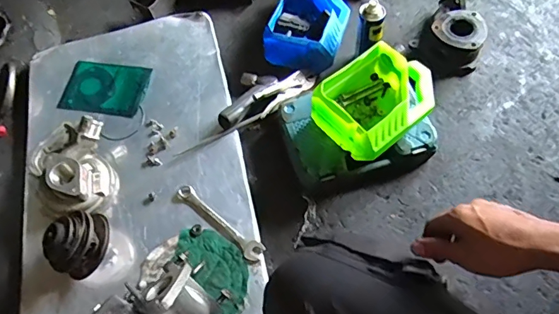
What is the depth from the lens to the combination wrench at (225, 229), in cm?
81.5
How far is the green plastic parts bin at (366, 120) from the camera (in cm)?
84.3
